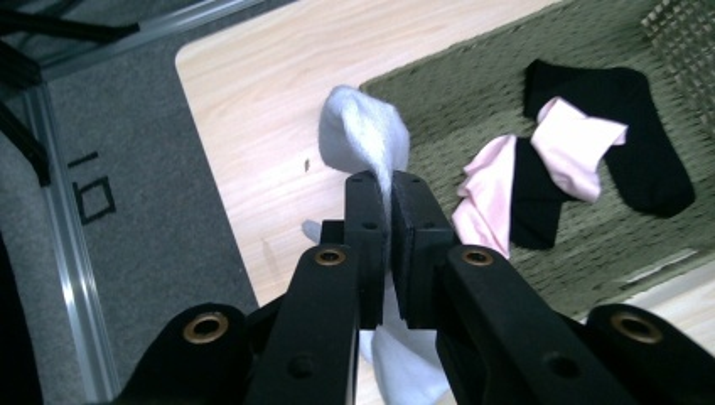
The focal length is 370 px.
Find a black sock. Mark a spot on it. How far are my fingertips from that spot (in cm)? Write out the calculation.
Where the fingertips would meet: pixel (390, 209), depth ≈ 11.2 cm
Black sock: pixel (609, 91), depth ≈ 43.4 cm
Ahead = object depth − fingertip depth = 43.4 − 11.2 = 32.2 cm
Right of the fingertips ≈ 29.1 cm
Down from the fingertips ≈ -13.4 cm
Total distance = √(ahead² + right² + down²) = √(32.2² + 29.1² + (-13.4)²) = 45.4 cm
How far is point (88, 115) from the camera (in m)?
1.168
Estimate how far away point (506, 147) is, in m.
0.416
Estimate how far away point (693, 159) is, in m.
0.424
